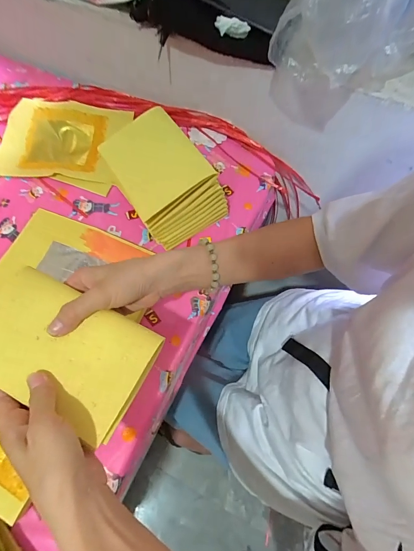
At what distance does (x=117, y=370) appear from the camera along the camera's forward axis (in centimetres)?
27.3

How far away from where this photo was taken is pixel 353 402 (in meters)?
0.32

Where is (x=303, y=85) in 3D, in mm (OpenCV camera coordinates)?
(124, -246, 425)

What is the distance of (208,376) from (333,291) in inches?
11.16

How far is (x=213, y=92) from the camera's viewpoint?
0.56 m

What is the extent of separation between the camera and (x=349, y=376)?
343 millimetres

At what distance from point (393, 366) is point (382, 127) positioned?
1.171 feet

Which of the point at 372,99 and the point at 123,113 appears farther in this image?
the point at 123,113

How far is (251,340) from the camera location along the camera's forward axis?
1.994 feet

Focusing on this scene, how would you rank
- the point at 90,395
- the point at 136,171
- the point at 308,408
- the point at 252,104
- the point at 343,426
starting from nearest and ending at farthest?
the point at 90,395 → the point at 343,426 → the point at 308,408 → the point at 136,171 → the point at 252,104

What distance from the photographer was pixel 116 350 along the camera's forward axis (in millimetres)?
282

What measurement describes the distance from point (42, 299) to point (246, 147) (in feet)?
1.42

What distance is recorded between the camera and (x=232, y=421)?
1.688 ft

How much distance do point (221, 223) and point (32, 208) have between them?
0.31 metres

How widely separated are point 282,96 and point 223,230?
0.682ft

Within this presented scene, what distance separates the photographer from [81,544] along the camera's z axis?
19.7cm

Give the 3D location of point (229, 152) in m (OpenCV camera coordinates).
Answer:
(0.037, -0.216, 0.563)

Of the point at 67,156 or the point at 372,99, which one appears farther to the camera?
the point at 67,156

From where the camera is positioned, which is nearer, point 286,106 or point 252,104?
point 286,106

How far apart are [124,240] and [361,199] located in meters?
0.32

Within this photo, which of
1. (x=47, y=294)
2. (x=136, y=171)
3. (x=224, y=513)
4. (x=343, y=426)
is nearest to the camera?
(x=47, y=294)

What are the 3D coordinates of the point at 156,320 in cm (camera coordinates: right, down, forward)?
(-7.1, 6.4, 43.3)

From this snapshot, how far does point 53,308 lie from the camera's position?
0.29 meters
